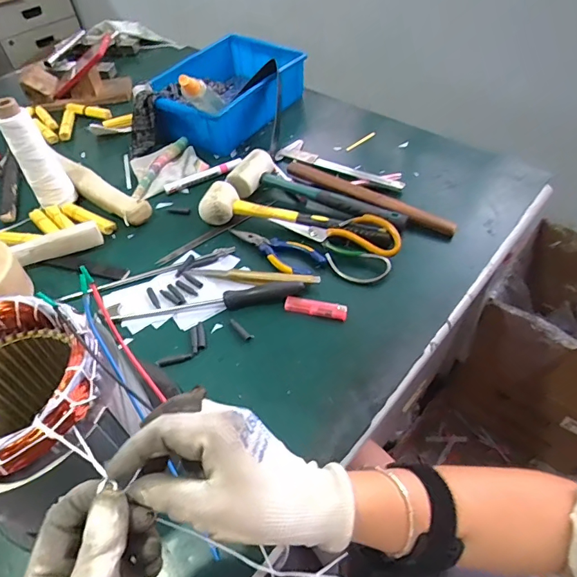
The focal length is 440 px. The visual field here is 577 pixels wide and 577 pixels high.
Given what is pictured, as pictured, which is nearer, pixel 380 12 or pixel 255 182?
pixel 255 182

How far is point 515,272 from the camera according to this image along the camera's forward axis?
1026 millimetres

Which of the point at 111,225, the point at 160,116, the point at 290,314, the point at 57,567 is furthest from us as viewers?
the point at 160,116

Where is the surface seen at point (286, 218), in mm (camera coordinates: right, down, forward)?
(-3, -104, 652)

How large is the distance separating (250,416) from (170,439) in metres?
0.052

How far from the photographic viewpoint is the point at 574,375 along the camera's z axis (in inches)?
37.22

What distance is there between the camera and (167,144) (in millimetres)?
818

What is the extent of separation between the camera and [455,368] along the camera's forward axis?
1.184 meters

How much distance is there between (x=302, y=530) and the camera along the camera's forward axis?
0.260 meters

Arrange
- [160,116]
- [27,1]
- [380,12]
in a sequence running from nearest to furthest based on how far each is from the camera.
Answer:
[160,116], [380,12], [27,1]

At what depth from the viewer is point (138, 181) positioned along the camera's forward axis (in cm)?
75.4

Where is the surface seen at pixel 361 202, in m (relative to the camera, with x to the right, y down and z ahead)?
(0.112, -0.132, 0.671)

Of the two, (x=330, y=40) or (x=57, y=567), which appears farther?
(x=330, y=40)

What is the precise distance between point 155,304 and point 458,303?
15.77 inches

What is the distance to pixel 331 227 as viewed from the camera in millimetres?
648

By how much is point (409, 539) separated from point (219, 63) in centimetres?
95.8

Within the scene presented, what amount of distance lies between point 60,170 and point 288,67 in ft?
1.576

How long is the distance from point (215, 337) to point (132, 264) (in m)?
0.222

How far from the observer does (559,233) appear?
118.9 cm

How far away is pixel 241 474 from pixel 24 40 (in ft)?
9.320

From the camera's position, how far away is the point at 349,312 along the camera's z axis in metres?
0.563

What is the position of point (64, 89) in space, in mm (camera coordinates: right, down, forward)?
(-478, -426, 936)

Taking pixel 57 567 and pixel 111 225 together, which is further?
pixel 111 225
